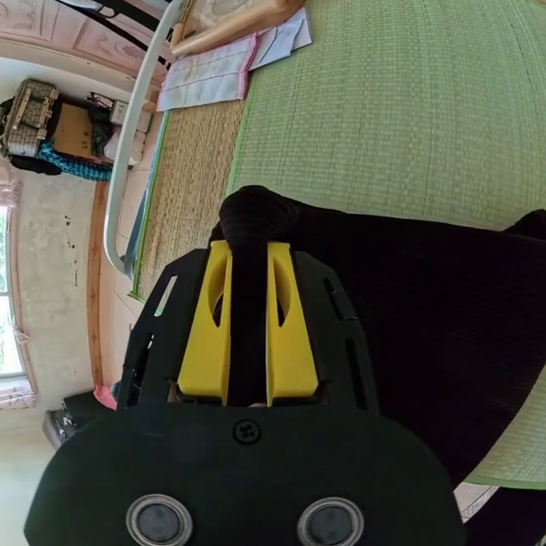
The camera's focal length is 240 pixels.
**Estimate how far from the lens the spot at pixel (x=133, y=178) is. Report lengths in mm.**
Around 1900 mm.

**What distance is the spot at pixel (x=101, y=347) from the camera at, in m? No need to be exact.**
The camera is 2.89 m from the spot at pixel (x=101, y=347).

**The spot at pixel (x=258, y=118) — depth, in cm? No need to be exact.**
Roughly 41 cm.

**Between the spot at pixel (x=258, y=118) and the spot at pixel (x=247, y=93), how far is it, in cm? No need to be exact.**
About 8 cm apart.

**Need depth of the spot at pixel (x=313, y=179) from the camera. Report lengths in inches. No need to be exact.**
Roughly 14 in from the viewpoint.

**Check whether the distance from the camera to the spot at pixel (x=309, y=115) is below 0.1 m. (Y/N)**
N.

